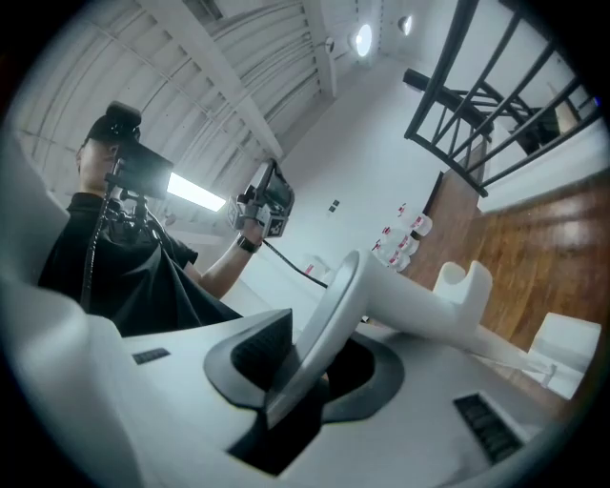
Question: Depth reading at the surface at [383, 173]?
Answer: Approx. 2.08m.

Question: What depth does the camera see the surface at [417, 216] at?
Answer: Approx. 1.67m.

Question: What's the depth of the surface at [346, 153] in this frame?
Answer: Approx. 2.21m.

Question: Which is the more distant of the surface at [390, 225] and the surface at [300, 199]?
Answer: The surface at [300, 199].

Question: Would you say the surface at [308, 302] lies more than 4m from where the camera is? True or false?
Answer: False.

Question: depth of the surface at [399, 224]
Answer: Approx. 1.97m.

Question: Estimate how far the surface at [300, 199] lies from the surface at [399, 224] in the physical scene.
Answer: Approx. 1.64m.

